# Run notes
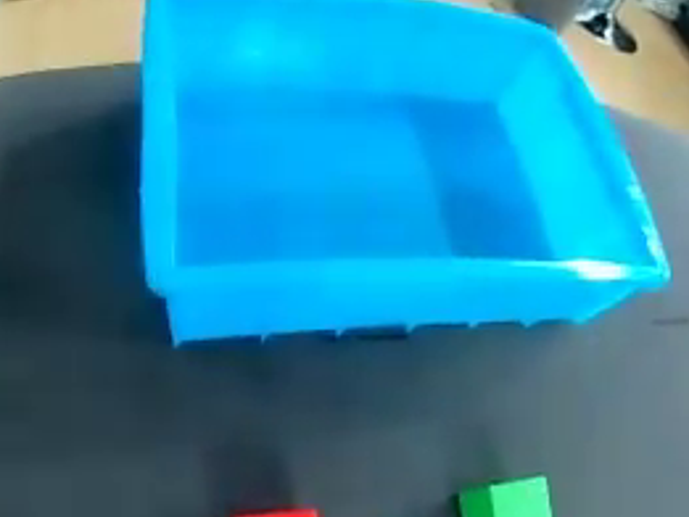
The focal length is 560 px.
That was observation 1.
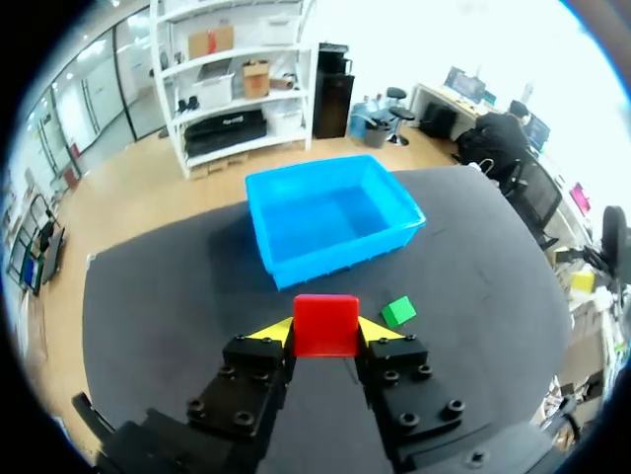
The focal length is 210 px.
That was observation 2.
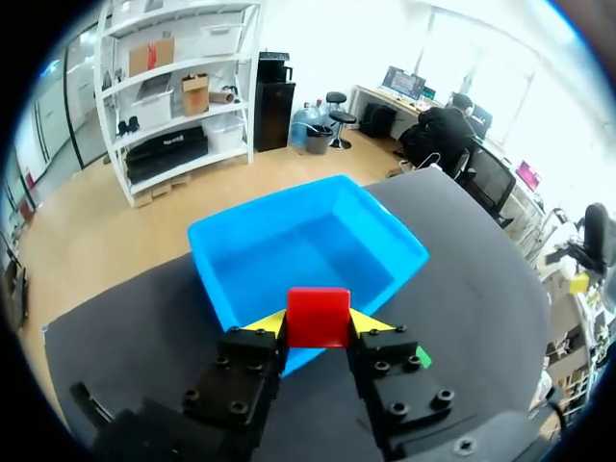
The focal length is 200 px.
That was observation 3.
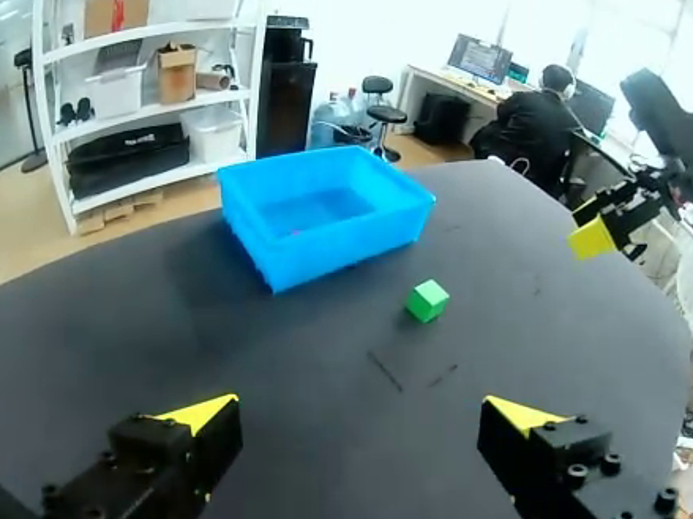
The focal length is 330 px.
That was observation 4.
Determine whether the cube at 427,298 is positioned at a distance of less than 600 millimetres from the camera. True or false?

true

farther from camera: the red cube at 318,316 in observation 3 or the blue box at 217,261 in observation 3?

the blue box

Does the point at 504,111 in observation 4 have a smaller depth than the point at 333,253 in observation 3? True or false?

false

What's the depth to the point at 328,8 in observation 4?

1805 millimetres

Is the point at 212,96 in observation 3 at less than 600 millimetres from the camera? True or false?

false

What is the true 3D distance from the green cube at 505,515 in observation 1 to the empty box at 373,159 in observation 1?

192 millimetres

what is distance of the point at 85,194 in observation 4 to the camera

1323 millimetres

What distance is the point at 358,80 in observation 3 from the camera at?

1939 millimetres

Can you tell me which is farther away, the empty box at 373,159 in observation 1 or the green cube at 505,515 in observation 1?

the empty box

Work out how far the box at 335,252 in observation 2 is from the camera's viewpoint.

234 millimetres

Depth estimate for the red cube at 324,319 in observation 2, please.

98 millimetres

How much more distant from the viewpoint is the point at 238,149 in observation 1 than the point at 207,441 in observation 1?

70 millimetres

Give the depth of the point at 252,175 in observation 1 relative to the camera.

278 millimetres

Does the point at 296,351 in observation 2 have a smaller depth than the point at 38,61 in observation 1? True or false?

true

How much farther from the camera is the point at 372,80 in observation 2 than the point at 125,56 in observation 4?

580 millimetres

